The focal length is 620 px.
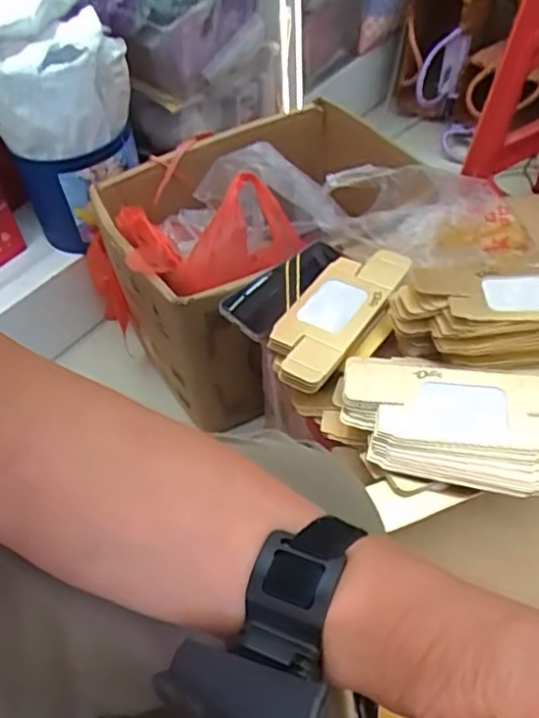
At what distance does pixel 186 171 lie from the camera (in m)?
1.009

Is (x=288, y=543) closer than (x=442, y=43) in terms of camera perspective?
Yes

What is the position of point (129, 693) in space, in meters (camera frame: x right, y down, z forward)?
(-0.083, 0.200, 0.355)

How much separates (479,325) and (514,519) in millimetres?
178

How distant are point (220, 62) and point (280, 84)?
18.8 centimetres

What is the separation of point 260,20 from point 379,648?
117.8cm

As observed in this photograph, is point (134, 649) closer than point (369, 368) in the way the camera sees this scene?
Yes

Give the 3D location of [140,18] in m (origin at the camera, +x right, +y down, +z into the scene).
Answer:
(-0.205, -0.538, 1.000)

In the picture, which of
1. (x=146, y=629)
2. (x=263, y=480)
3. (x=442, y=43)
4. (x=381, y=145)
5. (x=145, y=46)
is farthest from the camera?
(x=442, y=43)

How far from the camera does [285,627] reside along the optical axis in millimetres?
255

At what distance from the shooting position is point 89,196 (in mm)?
970

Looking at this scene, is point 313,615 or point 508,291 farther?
point 508,291

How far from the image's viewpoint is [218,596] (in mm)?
272

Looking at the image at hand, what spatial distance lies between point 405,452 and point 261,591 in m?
0.291

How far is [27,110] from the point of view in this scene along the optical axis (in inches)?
35.74

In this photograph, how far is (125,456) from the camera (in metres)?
0.292

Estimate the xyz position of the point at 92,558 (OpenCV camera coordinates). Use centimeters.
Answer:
(-8.6, 9.7, 29.3)

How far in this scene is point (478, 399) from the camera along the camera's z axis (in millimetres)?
531

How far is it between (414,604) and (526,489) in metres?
0.292

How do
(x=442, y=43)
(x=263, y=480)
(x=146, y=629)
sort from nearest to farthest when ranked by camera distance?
(x=263, y=480) → (x=146, y=629) → (x=442, y=43)

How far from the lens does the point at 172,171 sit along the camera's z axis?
1.018 m

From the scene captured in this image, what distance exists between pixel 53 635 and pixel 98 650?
2.7cm

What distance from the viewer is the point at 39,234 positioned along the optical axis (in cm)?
108.3
